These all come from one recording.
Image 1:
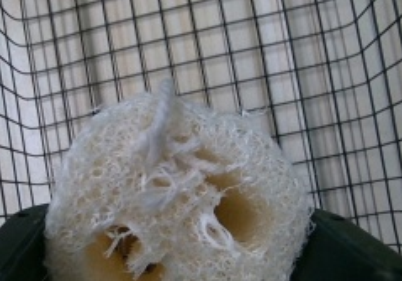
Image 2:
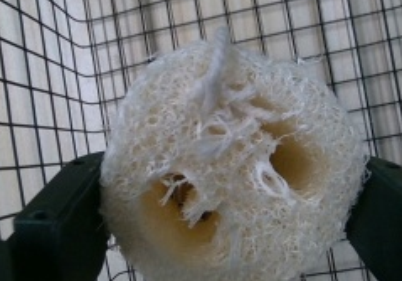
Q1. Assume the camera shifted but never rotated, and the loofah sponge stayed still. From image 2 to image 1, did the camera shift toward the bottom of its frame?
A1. No

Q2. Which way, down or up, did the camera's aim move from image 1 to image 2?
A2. Down

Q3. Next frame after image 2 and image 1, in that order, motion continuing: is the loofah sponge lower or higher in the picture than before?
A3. Lower

